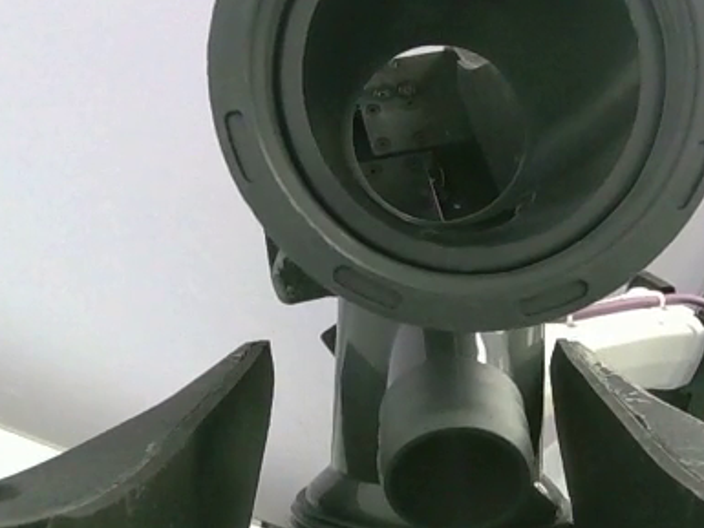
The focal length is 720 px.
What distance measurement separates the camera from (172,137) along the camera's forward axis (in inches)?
28.98

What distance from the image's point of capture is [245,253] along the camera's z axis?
76.4 centimetres

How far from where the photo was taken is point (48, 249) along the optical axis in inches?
29.93

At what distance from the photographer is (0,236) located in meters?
0.756

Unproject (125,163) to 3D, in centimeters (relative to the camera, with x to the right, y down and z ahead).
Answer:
(-22.7, -10.2, 74.1)

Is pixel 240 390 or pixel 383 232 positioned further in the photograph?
pixel 240 390

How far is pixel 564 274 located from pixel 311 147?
0.042 meters

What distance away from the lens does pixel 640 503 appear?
0.091 metres

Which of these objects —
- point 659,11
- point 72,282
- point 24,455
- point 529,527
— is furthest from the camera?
point 72,282

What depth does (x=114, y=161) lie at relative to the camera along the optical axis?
0.741 m

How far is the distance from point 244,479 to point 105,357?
2.281 ft

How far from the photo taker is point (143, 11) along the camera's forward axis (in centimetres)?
70.8

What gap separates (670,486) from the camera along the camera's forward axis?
81mm

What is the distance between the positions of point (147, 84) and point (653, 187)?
0.689 meters

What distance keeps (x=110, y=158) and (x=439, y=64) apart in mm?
531

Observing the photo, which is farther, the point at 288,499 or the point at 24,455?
the point at 288,499

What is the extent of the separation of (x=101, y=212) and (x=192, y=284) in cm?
11.6

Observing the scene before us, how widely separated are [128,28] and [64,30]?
60 millimetres

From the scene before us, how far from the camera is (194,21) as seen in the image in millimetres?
710

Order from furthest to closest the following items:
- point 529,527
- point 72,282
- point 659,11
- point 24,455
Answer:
point 72,282, point 24,455, point 529,527, point 659,11

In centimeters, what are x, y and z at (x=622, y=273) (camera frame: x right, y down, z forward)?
(4.1, 0.1, 10.5)

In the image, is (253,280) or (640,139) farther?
(253,280)

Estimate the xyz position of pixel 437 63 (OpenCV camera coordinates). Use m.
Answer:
(0.035, -0.082, 0.288)
